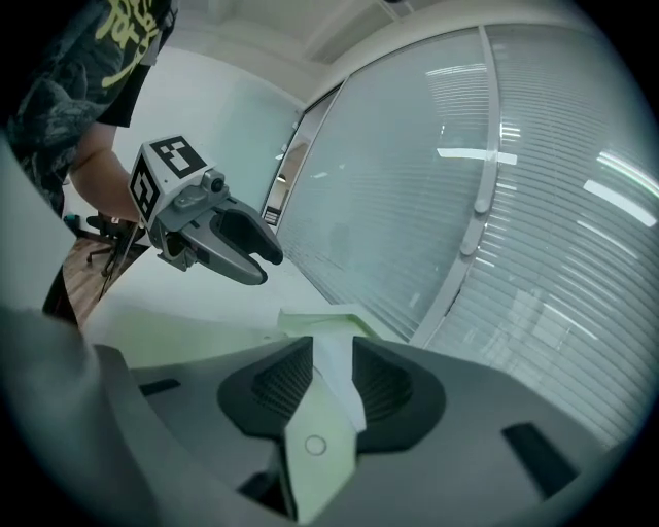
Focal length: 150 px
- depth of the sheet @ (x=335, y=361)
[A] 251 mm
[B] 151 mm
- A
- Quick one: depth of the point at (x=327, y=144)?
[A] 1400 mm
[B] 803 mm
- B
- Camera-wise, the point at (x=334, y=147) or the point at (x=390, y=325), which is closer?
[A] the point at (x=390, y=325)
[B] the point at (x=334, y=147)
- A
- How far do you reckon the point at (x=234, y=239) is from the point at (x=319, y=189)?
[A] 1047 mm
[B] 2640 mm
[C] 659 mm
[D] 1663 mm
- C
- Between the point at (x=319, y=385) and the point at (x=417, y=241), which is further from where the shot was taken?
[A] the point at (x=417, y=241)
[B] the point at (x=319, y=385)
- A
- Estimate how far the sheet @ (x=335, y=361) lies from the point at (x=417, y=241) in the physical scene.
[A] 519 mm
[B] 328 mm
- B
